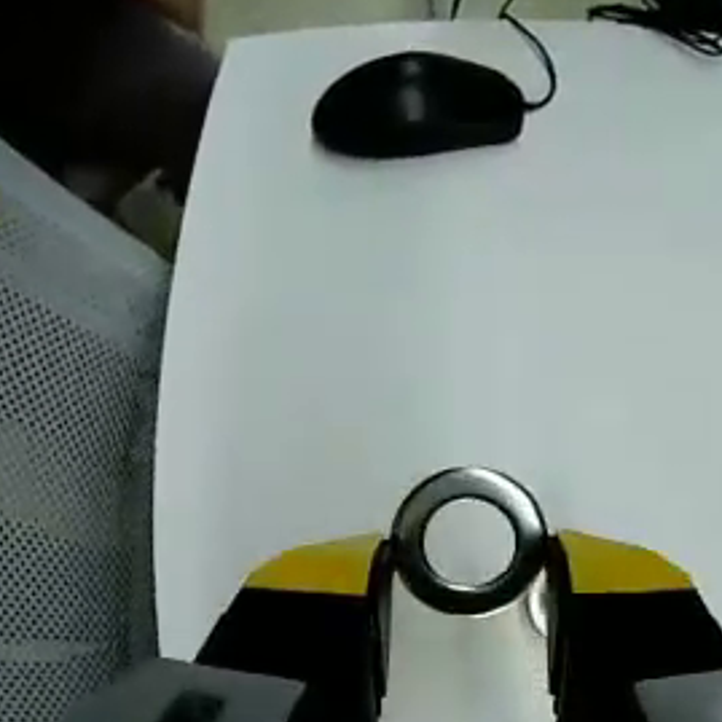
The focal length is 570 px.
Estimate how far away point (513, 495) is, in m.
0.126
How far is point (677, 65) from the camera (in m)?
0.347
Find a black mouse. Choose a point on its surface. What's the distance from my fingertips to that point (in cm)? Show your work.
Where the fingertips would meet: pixel (492, 519), depth: about 12.8 cm
Black mouse: pixel (414, 103), depth: about 27.5 cm
Forward = object depth - fingertip depth = 27.5 - 12.8 = 14.7 cm
Right of the fingertips: about -2.7 cm
Down from the fingertips: about -14.9 cm
Straight-line distance = sqrt(forward^2 + right^2 + down^2) = sqrt(14.7^2 + (-2.7)^2 + (-14.9)^2) = 21.1 cm
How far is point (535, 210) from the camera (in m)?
0.276
